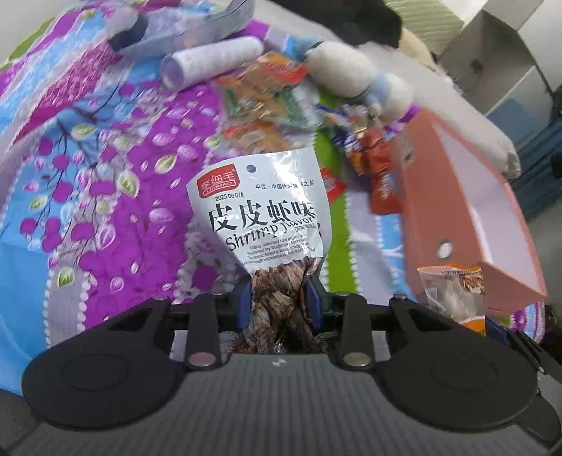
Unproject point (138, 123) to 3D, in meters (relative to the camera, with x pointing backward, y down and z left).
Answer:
(-0.257, -0.112, 0.165)

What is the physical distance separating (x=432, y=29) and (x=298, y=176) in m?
2.138

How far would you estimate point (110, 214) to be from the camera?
0.665 ft

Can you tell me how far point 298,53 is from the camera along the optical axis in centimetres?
45.7

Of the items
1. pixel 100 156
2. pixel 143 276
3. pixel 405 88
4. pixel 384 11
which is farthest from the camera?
pixel 384 11

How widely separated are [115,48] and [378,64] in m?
0.650

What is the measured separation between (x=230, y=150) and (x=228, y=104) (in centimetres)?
8.5

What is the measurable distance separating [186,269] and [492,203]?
0.672 metres

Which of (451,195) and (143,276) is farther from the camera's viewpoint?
(451,195)

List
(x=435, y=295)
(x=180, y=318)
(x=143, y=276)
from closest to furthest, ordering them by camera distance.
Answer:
(x=180, y=318), (x=435, y=295), (x=143, y=276)

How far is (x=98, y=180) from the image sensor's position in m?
0.211

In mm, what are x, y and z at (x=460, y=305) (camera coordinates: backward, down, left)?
(-143, 58, -123)

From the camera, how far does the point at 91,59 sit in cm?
27.3

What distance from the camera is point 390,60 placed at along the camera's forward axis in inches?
27.62

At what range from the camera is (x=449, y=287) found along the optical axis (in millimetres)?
153

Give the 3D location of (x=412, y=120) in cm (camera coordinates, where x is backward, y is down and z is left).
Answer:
(-40.5, -17.9, -23.4)

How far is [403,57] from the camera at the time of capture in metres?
0.794

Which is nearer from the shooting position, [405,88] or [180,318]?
[180,318]

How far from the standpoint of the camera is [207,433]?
36 mm

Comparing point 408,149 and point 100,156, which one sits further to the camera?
point 408,149

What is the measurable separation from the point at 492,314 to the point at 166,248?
524 mm

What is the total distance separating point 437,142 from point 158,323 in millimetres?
405

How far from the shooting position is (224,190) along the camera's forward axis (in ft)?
0.515
